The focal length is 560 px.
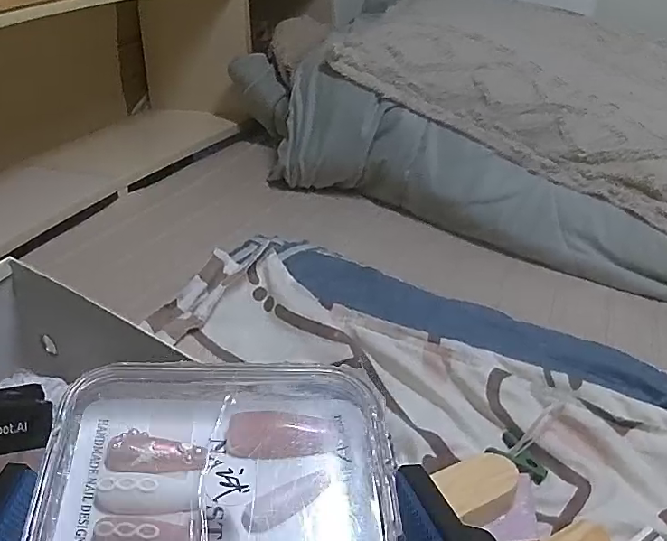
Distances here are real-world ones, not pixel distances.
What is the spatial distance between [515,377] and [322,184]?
0.42m

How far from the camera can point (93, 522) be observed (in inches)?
3.62

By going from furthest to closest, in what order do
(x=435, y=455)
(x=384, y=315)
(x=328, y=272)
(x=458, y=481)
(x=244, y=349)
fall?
(x=328, y=272) → (x=384, y=315) → (x=244, y=349) → (x=435, y=455) → (x=458, y=481)

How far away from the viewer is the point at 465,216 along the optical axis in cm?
71.4

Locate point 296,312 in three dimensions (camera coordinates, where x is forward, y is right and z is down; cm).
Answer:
(48.9, -3.2, 3.7)

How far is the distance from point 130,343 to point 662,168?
68.6 centimetres

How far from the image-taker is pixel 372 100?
2.407 feet

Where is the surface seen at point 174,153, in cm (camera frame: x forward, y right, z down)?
(81.5, -23.6, -18.2)

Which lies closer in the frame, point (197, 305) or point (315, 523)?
point (315, 523)

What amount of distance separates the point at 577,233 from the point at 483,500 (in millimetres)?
452

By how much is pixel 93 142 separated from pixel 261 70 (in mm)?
312

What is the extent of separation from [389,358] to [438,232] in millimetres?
311

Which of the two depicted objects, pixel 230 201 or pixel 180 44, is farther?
pixel 180 44

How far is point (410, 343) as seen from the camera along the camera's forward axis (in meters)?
0.47

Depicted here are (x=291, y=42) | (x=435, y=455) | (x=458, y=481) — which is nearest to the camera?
(x=458, y=481)

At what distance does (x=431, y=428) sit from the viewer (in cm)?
41.7

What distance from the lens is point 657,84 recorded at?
2.414ft

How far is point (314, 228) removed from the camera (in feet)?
2.31

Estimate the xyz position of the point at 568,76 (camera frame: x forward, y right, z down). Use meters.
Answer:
(0.741, 0.357, -0.287)

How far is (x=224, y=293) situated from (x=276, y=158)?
0.44m

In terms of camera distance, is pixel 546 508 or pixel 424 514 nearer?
pixel 424 514

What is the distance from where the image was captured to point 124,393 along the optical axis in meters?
0.12

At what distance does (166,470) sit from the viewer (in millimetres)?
104
